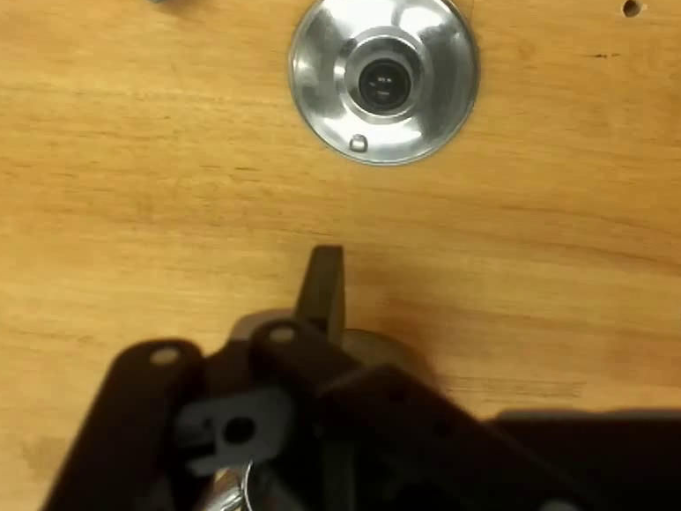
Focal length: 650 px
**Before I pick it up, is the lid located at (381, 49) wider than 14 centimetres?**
nope

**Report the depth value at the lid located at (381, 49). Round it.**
roughly 31 centimetres

